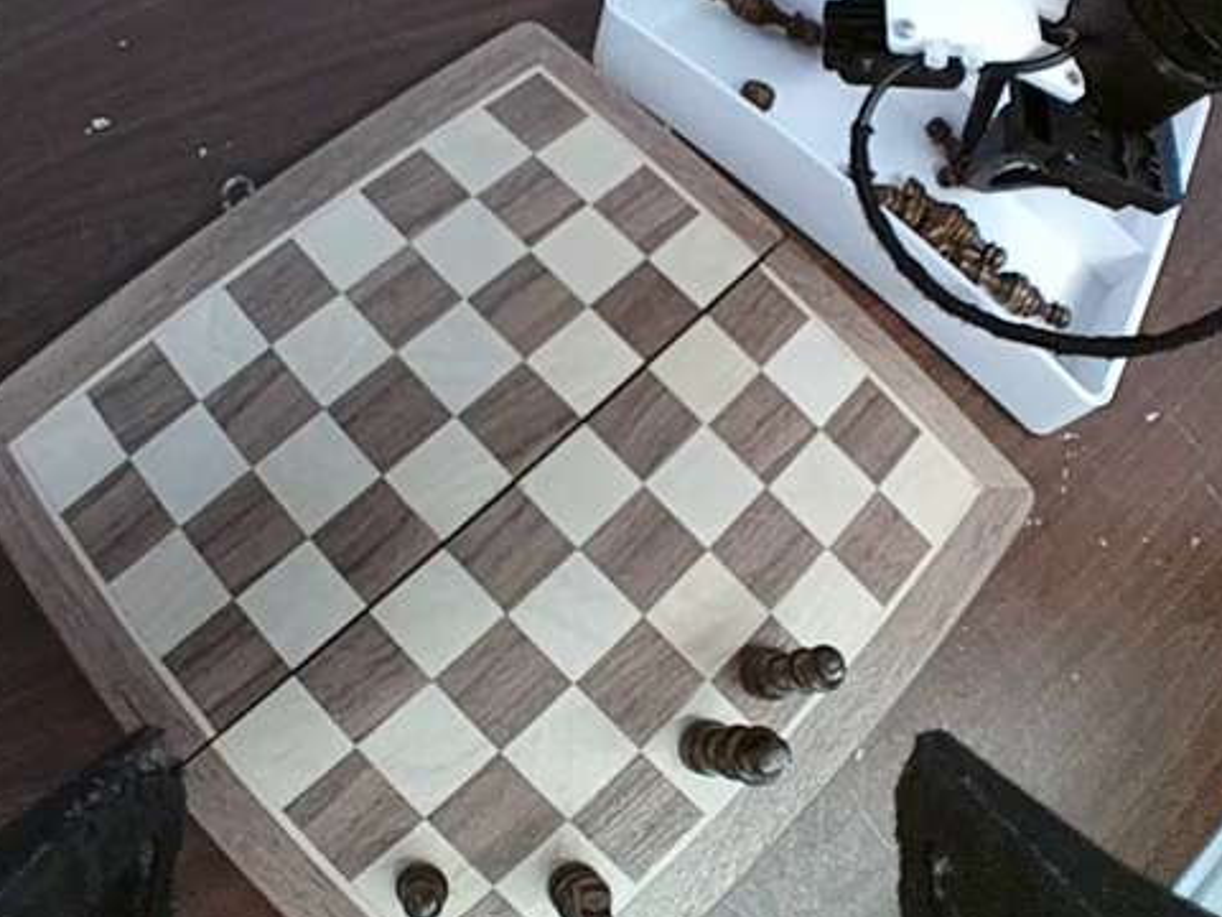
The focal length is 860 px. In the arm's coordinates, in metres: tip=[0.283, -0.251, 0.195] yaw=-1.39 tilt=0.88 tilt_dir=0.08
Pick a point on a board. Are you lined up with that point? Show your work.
Board: pixel (418, 497)
Where the gripper would land, going straight down: (480, 756)
Gap right in the image: about -0.021 m
Gap up in the image: about 0.080 m
Image right, in the arm's axes = (cos(yaw), sin(yaw)) = (cos(-1.39), sin(-1.39)) = (0.180, -0.984)
Image up, in the arm's axes = (-sin(yaw), cos(yaw)) = (0.984, 0.180)
Move = gap right * image right + gap up * image up = -0.021 * (0.180, -0.984) + 0.080 * (0.984, 0.180) = (0.075, 0.035) m
New position = tip + move = (0.283, -0.251) + (0.075, 0.035) = (0.358, -0.216) m
Distance to move = sqrt(0.075^2 + 0.035^2) = 0.083 m
Lined up (within 0.02 m)? 0.083 >= 0.02, so no
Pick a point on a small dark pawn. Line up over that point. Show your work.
Small dark pawn: pixel (423, 892)
Where the gripper would land, going straight down: (480, 756)
Gap right in the image: about -0.016 m
Gap up in the image: about -0.040 m
Image right, in the arm's axes = (cos(yaw), sin(yaw)) = (cos(-1.39), sin(-1.39)) = (0.180, -0.984)
Image up, in the arm's axes = (-sin(yaw), cos(yaw)) = (0.984, 0.180)
Move = gap right * image right + gap up * image up = -0.016 * (0.180, -0.984) + (-0.040) * (0.984, 0.180) = (-0.042, 0.009) m
New position = tip + move = (0.283, -0.251) + (-0.042, 0.009) = (0.241, -0.242) m
Distance to move = sqrt((-0.042)^2 + 0.009^2) = 0.043 m
Already lined up (within 0.02 m)? 0.043 >= 0.02, so no
